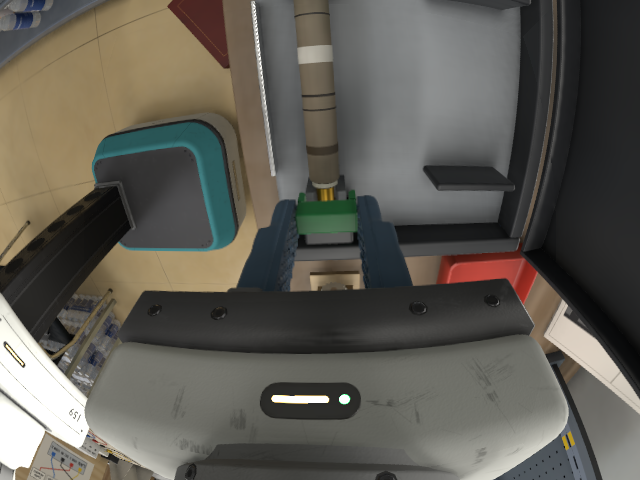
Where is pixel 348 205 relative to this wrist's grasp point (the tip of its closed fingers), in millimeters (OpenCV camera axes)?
(11, -3, -9)

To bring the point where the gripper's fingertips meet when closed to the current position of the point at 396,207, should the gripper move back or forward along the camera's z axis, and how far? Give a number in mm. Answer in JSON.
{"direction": "forward", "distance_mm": 45}

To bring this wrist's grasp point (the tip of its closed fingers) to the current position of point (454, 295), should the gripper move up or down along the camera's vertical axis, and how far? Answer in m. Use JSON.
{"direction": "down", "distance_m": 0.029}

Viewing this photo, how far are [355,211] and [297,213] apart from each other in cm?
2.9

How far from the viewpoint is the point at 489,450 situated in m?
0.039

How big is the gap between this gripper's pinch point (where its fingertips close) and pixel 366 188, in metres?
0.051

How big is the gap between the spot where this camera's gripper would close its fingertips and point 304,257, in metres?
0.052

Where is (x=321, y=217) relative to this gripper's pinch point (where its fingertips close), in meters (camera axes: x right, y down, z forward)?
(-0.003, 0.003, -0.014)

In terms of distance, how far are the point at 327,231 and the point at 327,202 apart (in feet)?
0.053

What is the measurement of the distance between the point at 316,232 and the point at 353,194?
31mm

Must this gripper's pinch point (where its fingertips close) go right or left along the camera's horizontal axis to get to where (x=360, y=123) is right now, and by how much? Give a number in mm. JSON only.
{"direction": "right", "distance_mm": 21}

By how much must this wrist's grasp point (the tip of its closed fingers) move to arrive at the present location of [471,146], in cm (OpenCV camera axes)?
(9.9, -4.9, 1.6)

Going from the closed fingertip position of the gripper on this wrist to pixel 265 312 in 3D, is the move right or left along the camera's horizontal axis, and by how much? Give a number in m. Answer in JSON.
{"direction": "left", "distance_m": 0.018}

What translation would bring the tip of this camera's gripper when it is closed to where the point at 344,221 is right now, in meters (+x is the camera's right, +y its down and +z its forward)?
(0.008, 0.005, -0.013)

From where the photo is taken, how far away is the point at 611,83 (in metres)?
0.097

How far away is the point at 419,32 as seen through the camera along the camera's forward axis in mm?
142

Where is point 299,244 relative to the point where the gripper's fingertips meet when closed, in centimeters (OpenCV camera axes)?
(-1.8, 1.8, 4.1)

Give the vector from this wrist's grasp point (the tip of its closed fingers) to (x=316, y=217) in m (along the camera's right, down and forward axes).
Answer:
(-0.006, 0.003, -0.014)

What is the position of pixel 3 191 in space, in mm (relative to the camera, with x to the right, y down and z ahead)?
(-1975, -303, 1107)

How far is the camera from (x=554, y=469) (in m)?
0.287
